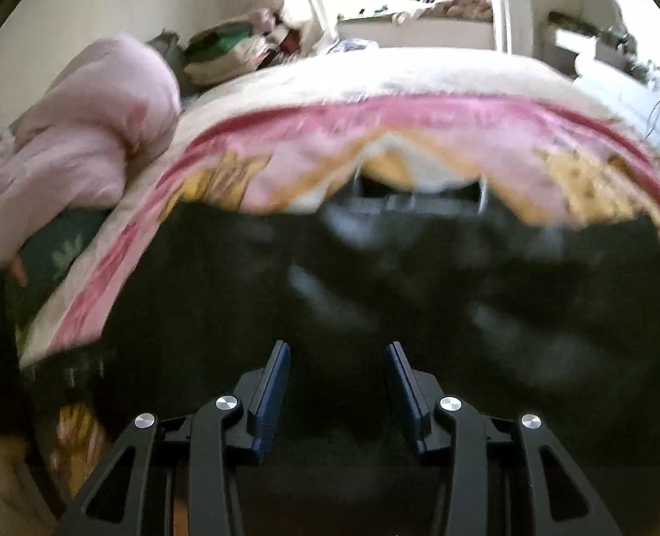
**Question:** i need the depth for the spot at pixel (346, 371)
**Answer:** About 14.8 cm.

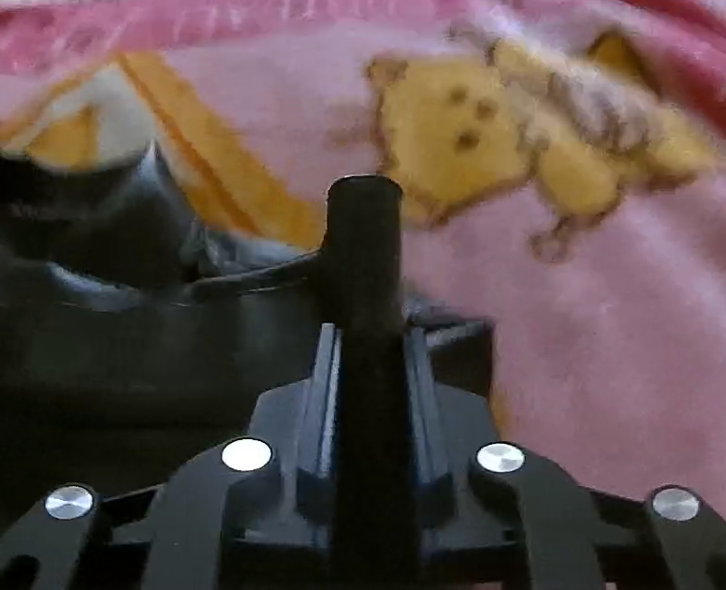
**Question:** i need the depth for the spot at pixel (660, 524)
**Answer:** About 6.3 cm.

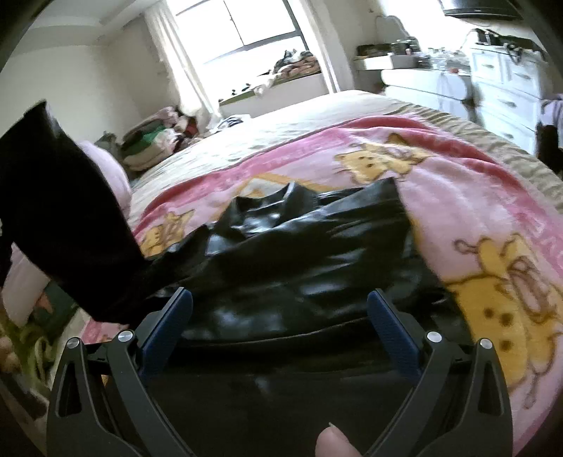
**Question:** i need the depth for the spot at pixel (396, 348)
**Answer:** About 7.3 cm.

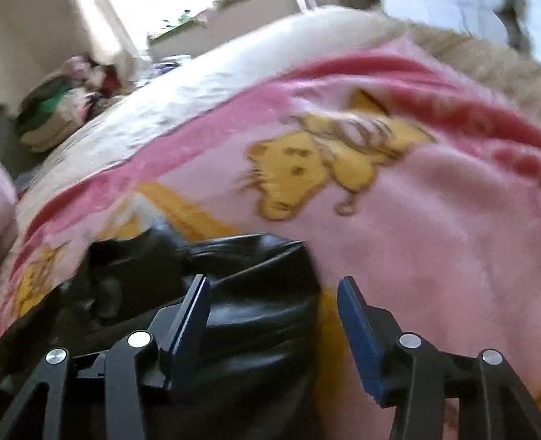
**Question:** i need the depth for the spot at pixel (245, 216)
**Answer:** About 30.5 cm.

